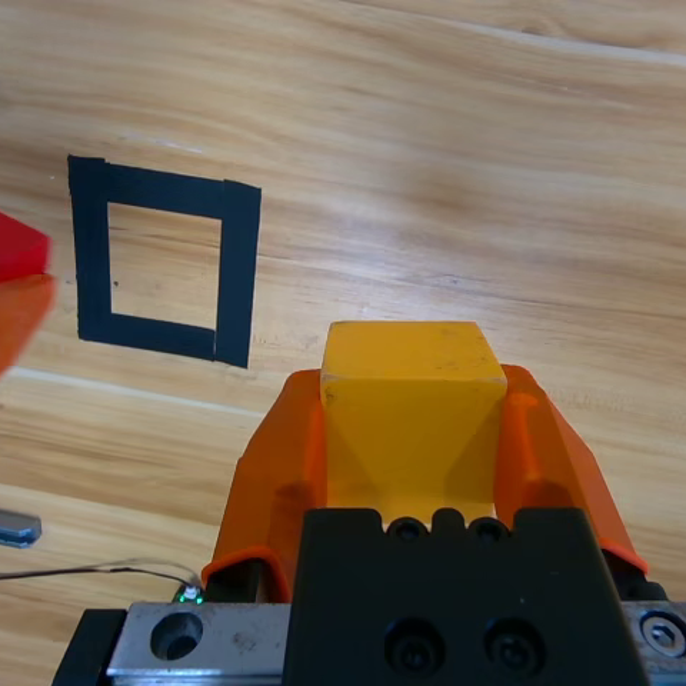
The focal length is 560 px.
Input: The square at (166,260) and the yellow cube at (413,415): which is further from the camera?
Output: square
